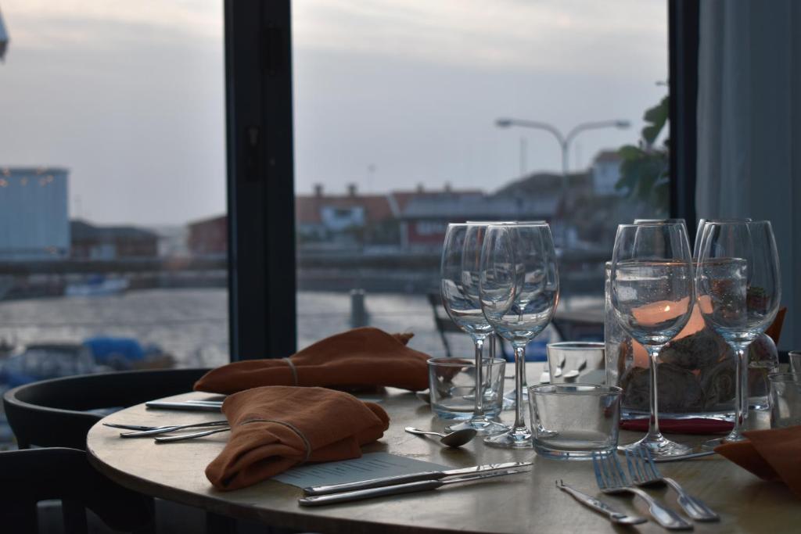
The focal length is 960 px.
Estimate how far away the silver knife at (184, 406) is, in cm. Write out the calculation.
Edge pixels: (145, 405), (222, 407)
Physical size across the line of sight ≈ 10.9 cm
Size in pixels = √((222 − 145)² + (407 − 405)²) = 77 px
Distance from the camera = focal length × physical size ÷ size in pixels = 960 × 10.9 ÷ 77 = 135.9 cm
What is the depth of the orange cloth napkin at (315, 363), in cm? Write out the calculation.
Edge pixels: (195, 382), (429, 381)
Physical size across the line of sight ≈ 35.9 cm
Size in pixels = √((429 − 195)² + (382 − 381)²) = 234 px
Distance from the camera = focal length × physical size ÷ size in pixels = 960 × 35.9 ÷ 234 = 147.3 cm
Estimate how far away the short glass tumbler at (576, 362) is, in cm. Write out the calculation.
Edge pixels: (547, 362), (605, 362)
Physical size across the line of sight ≈ 8.4 cm
Size in pixels = 605 − 547 = 58 px
Distance from the camera = focal length × physical size ÷ size in pixels = 960 × 8.4 ÷ 58 = 139.0 cm
